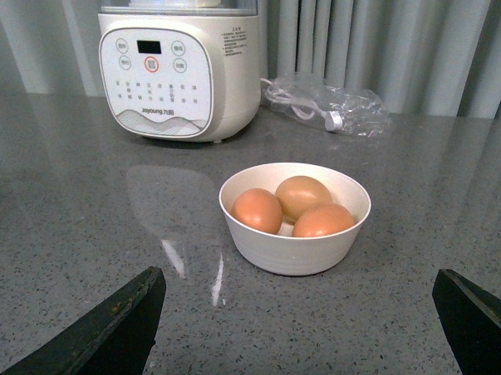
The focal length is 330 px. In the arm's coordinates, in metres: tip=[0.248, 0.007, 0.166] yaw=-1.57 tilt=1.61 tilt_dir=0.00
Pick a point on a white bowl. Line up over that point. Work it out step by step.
White bowl: pixel (279, 253)
Going straight down, the gripper lands: below the picture
Offset right in the picture ≈ 0.000 m
Offset up in the picture ≈ 0.107 m
Picture right, in the arm's axes = (cos(yaw), sin(yaw)) = (cos(-1.57), sin(-1.57)) = (0.001, -1.000)
Picture up, in the arm's axes = (-sin(yaw), cos(yaw)) = (1.000, 0.001)
Move = offset right × picture right + offset up × picture up = 0.000 × (0.001, -1.000) + 0.107 × (1.000, 0.001) = (0.107, 0.000) m
Target = tip + move = (0.248, 0.007) + (0.107, 0.000) = (0.355, 0.007) m
Length of the move = √(0.107² + 0.000²) = 0.107 m
Already lined up (within 0.02 m)? 0.107 ≥ 0.02, so no
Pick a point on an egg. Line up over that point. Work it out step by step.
Egg: pixel (257, 209)
Going straight down, the gripper lands: below the picture
Offset right in the picture ≈ -0.016 m
Offset up in the picture ≈ 0.148 m
Picture right, in the arm's axes = (cos(yaw), sin(yaw)) = (cos(-1.57), sin(-1.57)) = (0.001, -1.000)
Picture up, in the arm's axes = (-sin(yaw), cos(yaw)) = (1.000, 0.001)
Move = offset right × picture right + offset up × picture up = -0.016 × (0.001, -1.000) + 0.148 × (1.000, 0.001) = (0.148, 0.016) m
Target = tip + move = (0.248, 0.007) + (0.148, 0.016) = (0.396, 0.023) m
Length of the move = √(0.148² + 0.016²) = 0.149 m
Already lined up (within 0.02 m)? 0.149 ≥ 0.02, so no
